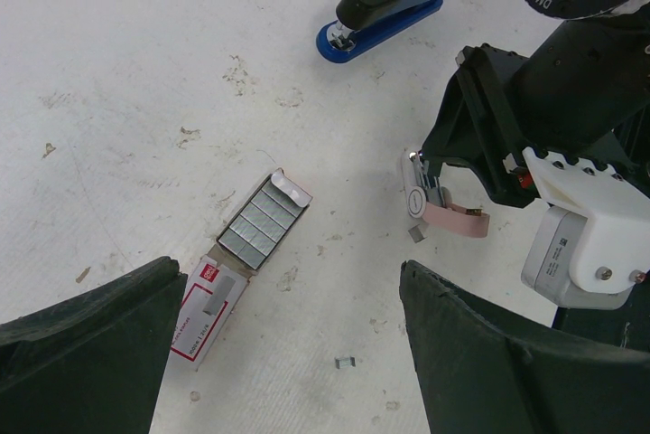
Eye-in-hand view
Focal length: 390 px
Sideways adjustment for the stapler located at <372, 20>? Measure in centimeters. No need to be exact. Right 6cm
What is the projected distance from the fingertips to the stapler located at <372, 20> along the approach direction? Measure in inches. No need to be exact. Approx. 10in
